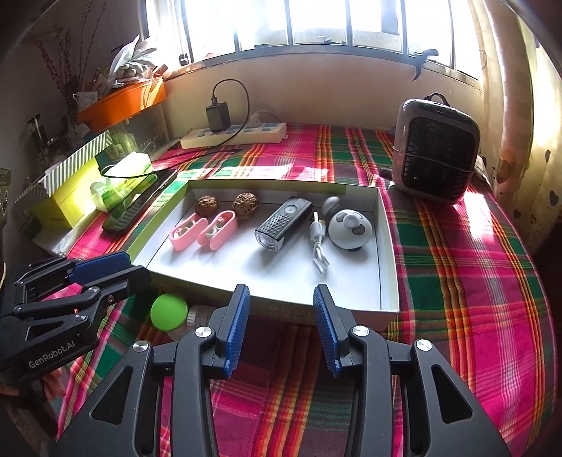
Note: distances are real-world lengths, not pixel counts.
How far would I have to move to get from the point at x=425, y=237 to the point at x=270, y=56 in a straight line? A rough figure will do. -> Roughly 51 centimeters
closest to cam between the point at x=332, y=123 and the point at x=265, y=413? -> The point at x=265, y=413
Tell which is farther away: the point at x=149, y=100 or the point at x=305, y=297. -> The point at x=149, y=100
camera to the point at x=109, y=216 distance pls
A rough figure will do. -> Roughly 28 centimeters
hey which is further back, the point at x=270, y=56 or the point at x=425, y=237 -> The point at x=270, y=56
